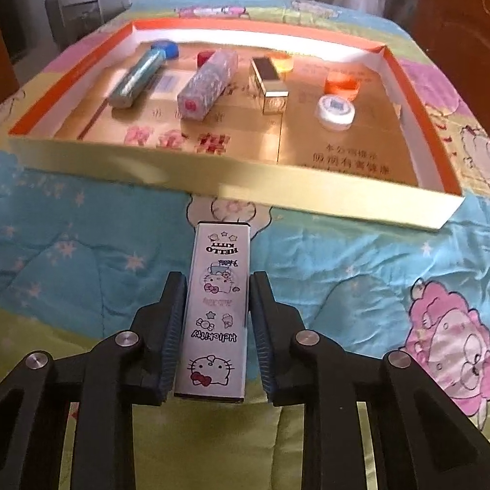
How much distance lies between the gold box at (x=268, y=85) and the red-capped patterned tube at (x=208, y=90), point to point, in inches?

1.8in

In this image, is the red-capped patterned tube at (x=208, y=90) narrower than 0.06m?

Yes

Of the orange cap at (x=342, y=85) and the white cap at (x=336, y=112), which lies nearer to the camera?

The white cap

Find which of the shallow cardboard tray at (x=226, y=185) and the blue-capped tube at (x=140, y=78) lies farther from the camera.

The blue-capped tube

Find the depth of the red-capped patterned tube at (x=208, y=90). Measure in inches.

8.3in

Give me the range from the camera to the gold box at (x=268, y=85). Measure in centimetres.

21.1cm

